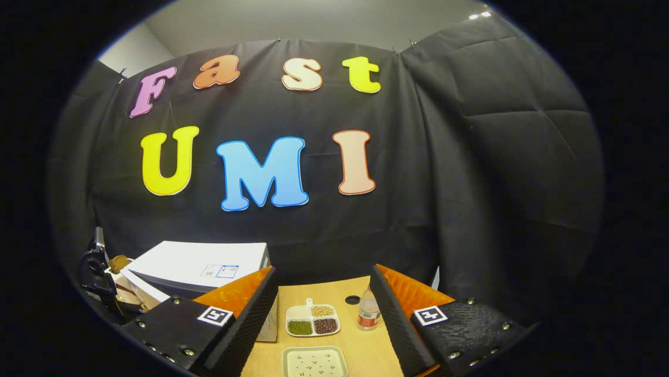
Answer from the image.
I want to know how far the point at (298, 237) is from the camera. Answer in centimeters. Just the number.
71.5

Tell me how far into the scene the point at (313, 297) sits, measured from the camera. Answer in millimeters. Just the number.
540

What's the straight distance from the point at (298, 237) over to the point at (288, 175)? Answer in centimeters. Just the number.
28.1

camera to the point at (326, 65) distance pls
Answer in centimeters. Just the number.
72.5

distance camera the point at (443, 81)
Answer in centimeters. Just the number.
58.2

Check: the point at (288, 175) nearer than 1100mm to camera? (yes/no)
yes

